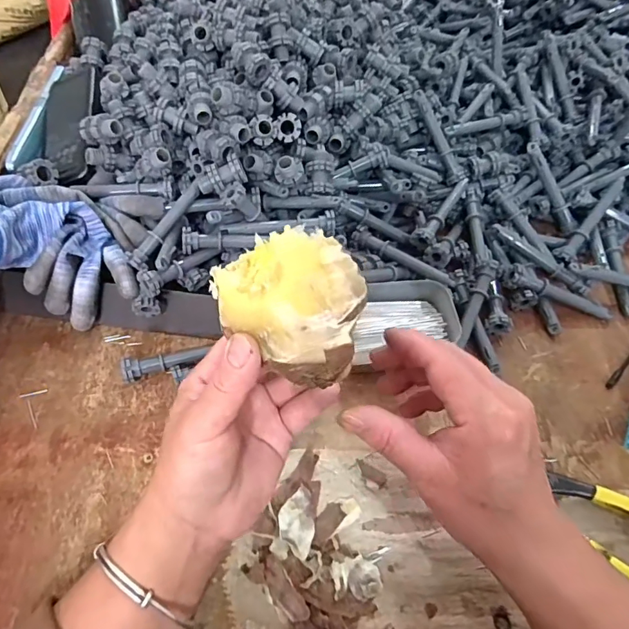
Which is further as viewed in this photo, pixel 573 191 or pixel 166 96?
pixel 573 191

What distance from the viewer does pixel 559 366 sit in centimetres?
38.2

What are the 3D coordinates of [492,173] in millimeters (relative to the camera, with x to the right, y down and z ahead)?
(170, -136, 453)

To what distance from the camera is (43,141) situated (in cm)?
40.4

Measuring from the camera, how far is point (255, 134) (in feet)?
1.204

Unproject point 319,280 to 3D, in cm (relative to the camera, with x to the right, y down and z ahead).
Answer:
(0.2, -1.5, 20.0)

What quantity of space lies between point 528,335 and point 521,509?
8.47 inches

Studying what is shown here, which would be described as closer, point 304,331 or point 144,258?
point 304,331

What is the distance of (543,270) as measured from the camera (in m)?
0.418

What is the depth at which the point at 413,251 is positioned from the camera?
411 millimetres

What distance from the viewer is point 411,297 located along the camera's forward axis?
38.9 cm

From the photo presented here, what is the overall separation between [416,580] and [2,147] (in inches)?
18.39

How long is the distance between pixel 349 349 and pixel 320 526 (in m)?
0.147

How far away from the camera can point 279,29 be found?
404 mm

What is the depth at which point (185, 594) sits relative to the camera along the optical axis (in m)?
0.220

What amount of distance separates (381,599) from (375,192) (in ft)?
1.063

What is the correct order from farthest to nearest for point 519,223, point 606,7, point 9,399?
point 606,7 → point 519,223 → point 9,399

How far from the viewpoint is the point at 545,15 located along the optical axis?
1.908 feet

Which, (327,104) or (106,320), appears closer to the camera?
(106,320)

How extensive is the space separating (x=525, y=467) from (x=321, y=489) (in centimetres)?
14.9

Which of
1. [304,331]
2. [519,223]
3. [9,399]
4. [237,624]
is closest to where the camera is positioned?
[304,331]

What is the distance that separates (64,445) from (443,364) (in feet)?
0.883

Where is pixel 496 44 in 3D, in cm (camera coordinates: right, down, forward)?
(19.5, -29.3, 51.1)
